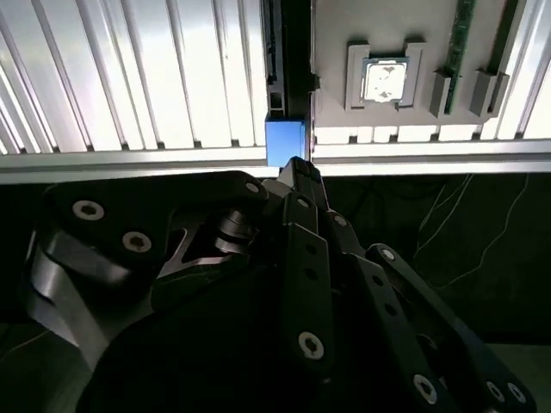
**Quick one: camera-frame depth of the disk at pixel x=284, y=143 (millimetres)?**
About 179 millimetres from the camera.

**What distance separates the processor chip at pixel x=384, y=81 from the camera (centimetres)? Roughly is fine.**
Close to 29 centimetres.

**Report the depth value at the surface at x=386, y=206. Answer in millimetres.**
Close to 1361 millimetres.

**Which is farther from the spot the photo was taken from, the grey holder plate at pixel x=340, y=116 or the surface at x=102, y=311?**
The grey holder plate at pixel x=340, y=116, I'd say.

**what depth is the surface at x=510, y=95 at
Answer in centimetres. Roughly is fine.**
31 centimetres.

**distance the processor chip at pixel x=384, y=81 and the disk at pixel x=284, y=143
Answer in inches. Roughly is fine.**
I get 6 inches.

